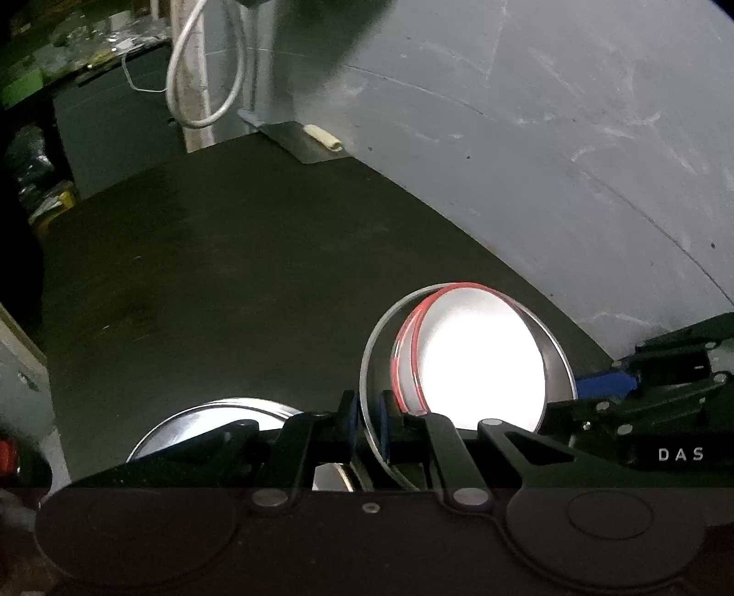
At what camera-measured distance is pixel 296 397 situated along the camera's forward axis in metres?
0.246

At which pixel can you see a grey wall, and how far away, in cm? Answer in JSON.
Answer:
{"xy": [551, 138], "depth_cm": 26.6}

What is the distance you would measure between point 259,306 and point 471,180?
270 millimetres

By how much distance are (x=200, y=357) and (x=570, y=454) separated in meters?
0.267

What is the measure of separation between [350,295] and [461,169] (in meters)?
0.203

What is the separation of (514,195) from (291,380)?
0.289 meters

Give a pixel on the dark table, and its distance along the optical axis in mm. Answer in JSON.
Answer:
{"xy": [230, 257], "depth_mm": 330}

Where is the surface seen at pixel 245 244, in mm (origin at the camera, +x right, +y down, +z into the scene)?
(-138, -75, 345)

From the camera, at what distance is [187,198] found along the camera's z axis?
392mm

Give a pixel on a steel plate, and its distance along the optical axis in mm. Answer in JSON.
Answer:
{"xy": [374, 349], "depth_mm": 157}

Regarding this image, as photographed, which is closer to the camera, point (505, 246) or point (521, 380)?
point (521, 380)

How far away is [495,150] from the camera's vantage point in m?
0.321

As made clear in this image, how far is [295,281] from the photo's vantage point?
31.9 centimetres

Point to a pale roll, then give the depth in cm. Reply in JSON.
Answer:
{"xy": [324, 138], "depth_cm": 49.7}

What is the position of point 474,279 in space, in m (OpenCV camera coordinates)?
(0.106, -0.036, 0.352)

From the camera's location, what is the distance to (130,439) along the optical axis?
0.654ft

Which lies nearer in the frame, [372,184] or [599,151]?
[599,151]

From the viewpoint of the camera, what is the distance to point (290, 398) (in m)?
0.245

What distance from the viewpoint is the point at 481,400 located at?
0.514 ft

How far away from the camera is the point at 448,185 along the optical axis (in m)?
0.396

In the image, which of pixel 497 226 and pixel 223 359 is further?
pixel 497 226
